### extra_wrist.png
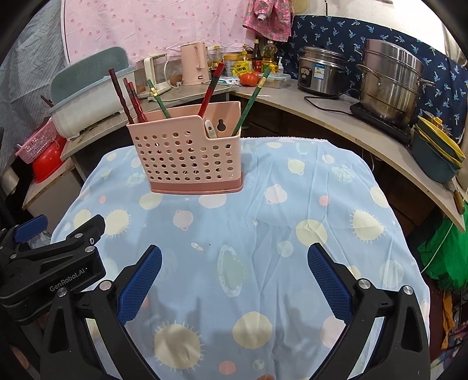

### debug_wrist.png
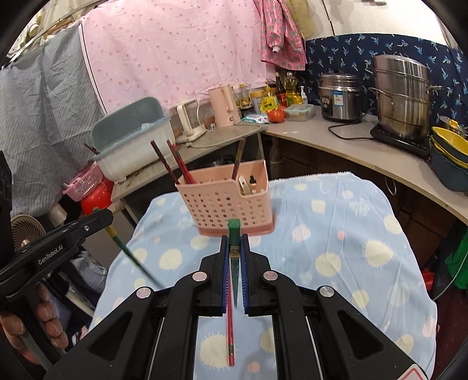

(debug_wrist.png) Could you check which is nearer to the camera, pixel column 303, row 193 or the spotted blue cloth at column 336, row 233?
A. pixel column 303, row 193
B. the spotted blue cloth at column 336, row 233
B
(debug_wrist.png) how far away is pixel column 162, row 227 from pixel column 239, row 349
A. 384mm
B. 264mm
A
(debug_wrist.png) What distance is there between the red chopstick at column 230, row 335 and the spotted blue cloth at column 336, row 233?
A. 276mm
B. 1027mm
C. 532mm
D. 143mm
A
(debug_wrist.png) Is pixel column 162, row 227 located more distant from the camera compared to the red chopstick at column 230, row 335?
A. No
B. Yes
B
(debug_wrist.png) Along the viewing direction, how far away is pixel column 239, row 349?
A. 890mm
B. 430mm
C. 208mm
C
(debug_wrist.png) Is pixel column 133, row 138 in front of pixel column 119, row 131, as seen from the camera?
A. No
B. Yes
B
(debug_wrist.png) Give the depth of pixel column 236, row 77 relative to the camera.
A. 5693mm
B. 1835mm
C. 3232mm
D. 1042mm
D
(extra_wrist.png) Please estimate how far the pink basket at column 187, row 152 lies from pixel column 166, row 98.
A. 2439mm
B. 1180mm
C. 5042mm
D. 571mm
D
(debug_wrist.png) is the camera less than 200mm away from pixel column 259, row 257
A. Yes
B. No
A
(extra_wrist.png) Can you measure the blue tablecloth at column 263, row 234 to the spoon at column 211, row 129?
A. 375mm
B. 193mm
B
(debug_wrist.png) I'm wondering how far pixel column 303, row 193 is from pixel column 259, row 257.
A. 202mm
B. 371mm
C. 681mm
B
